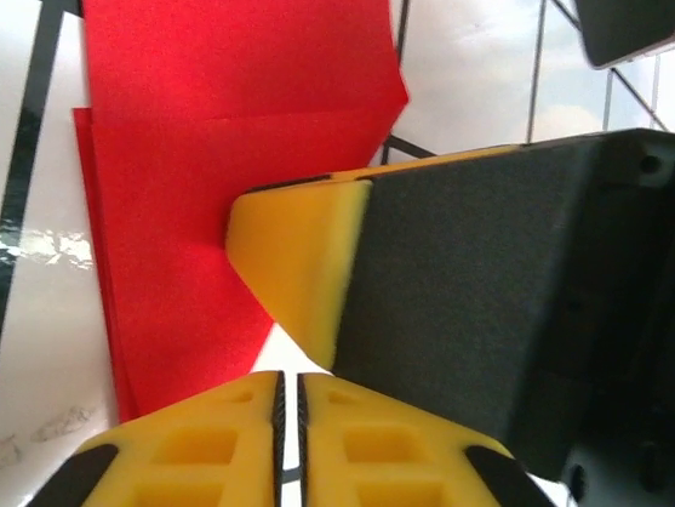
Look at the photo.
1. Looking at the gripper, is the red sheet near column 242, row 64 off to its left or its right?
left
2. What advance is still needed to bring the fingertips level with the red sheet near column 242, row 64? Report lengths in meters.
0.05
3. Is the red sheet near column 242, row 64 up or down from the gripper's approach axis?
up
